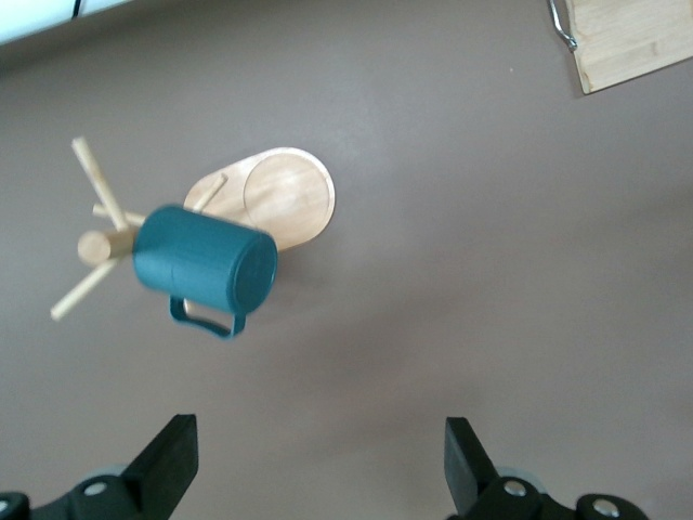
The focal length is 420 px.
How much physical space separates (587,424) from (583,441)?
0.030 metres

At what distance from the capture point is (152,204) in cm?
58.5

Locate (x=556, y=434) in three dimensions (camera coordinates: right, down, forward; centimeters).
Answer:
(32.8, 27.1, 66.3)

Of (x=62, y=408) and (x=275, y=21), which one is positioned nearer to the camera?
(x=275, y=21)

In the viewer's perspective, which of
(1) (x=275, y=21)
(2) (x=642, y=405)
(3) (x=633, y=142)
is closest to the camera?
(1) (x=275, y=21)

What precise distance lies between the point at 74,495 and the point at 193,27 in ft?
1.967

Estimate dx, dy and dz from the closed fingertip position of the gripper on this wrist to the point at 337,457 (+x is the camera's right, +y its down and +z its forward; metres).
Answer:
(-0.009, 0.241, 0.492)

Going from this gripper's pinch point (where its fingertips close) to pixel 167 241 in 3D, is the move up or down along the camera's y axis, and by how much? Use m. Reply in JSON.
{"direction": "up", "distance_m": 0.082}

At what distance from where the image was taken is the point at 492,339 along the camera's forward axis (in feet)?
2.077

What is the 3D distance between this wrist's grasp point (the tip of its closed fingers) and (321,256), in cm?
44.8

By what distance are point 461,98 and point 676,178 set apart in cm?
33.7

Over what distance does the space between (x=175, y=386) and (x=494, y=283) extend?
501 mm

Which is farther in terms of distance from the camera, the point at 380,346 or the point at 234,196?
the point at 380,346

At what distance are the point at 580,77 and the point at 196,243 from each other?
0.553 metres

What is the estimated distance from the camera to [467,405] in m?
0.649

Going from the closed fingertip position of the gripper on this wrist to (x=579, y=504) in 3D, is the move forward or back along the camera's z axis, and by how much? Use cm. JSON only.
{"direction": "back", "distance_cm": 6.7}

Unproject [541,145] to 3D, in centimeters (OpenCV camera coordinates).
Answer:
(27.1, -16.8, 58.9)

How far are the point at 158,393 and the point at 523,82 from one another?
69.5 centimetres

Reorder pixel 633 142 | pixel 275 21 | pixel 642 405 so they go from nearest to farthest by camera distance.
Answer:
pixel 275 21 < pixel 633 142 < pixel 642 405

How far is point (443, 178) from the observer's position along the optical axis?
592 millimetres

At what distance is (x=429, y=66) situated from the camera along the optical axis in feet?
1.864

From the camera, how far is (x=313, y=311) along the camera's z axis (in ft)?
2.027

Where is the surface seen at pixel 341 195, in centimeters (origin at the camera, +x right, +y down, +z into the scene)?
(-1.2, -9.7, 59.2)

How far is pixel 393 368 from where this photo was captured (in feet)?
2.086

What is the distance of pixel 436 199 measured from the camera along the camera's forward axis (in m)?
0.597

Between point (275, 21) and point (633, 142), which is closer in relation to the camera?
point (275, 21)

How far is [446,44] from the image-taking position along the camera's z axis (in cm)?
56.5
